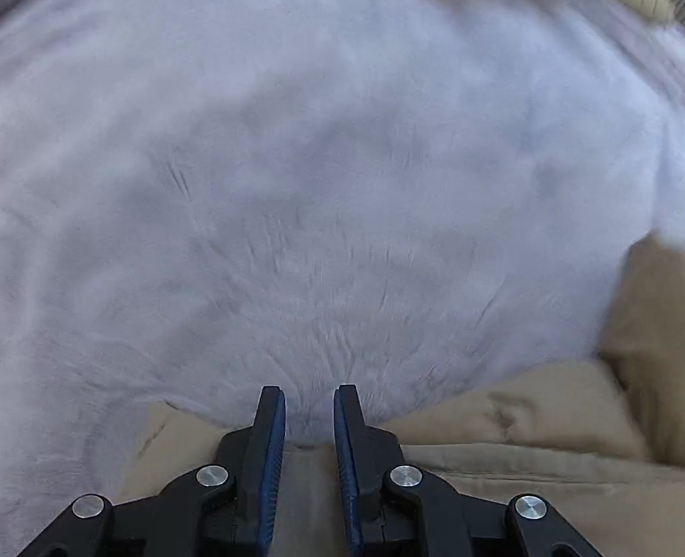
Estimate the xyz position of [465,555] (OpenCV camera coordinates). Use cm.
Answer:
(2.1, 4.5, 5.3)

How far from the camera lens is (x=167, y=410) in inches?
4.92

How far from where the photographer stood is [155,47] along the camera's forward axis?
0.208 m

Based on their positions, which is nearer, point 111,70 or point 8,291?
point 8,291

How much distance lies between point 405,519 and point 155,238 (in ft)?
0.453

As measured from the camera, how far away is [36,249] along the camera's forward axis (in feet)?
0.464

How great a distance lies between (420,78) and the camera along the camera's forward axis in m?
0.230

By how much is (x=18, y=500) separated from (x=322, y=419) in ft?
0.402

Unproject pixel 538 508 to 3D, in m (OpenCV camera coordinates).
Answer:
(0.039, 0.043, 0.063)

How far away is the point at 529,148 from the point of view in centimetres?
22.0

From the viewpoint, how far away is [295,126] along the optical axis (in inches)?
7.49

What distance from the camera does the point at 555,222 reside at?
196 mm

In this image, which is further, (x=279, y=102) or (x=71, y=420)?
(x=279, y=102)

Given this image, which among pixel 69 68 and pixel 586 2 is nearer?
pixel 69 68

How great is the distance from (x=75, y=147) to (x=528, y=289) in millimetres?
231

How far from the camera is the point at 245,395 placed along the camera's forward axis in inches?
5.31

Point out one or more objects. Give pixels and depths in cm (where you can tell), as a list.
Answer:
- lavender plush blanket [237,160]: 17.6 cm
- tan quilted coat [532,456]

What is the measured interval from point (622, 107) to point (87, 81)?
16.88 inches
